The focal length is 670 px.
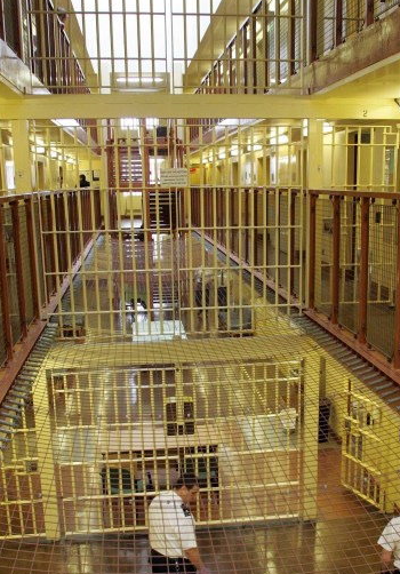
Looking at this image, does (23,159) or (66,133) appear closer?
(23,159)

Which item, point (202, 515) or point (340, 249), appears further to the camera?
point (202, 515)

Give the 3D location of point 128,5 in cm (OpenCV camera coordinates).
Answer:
(-118, -469, 1164)

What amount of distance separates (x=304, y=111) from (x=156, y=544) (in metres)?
4.05

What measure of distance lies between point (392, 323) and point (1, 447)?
8.91ft

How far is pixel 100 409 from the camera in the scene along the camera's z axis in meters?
5.83

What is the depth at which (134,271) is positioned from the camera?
585 centimetres

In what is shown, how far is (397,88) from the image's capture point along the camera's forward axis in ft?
19.0

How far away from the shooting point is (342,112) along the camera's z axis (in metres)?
6.33

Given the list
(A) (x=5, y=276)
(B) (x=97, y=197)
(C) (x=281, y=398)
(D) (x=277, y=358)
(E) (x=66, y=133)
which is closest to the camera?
(A) (x=5, y=276)

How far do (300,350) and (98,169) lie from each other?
12641mm

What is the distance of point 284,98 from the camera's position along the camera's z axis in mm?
6338

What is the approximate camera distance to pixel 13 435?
3.37 m

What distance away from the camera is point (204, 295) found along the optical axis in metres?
6.23

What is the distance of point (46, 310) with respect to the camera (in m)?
5.99

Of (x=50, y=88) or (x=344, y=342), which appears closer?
(x=344, y=342)

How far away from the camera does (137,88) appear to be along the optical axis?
681 centimetres

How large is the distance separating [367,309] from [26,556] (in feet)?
13.7

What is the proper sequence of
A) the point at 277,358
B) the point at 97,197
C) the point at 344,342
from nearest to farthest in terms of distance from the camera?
the point at 344,342, the point at 277,358, the point at 97,197

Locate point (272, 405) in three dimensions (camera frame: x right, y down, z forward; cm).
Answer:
(76, 123, 687)

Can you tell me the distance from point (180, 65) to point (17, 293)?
12847mm

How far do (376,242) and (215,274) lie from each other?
6.84 ft

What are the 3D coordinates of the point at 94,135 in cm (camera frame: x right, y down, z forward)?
(-227, -326, 1496)
